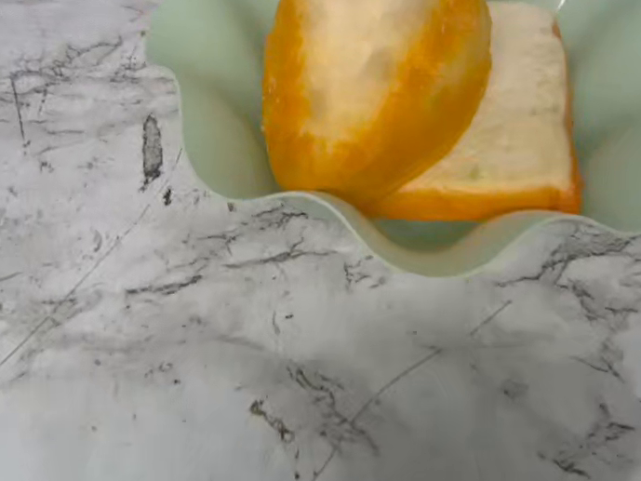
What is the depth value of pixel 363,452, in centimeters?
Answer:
Roughly 22.0 cm.
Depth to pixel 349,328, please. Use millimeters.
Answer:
Looks like 248 mm.
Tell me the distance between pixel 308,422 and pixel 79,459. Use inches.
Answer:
Looks like 3.1 in.
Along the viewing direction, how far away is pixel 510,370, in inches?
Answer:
Roughly 9.3 in from the viewpoint.
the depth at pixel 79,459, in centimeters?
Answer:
Close to 21.9 cm.
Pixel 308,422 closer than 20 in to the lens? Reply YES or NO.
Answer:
YES.
